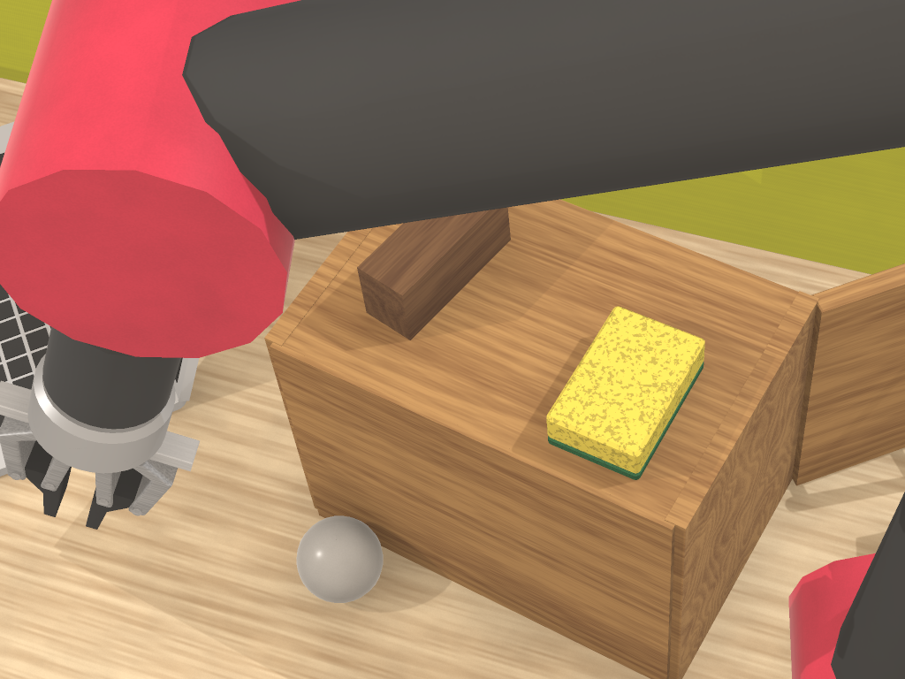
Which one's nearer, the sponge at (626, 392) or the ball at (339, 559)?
the sponge
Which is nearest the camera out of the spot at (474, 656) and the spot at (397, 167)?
the spot at (397, 167)
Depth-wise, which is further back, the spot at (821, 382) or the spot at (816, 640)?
the spot at (821, 382)
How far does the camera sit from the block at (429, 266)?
38.6 inches
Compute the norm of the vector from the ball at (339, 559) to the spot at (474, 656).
4.2 inches
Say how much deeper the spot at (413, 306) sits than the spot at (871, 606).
8.8 inches
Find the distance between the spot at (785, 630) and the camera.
42.9 inches
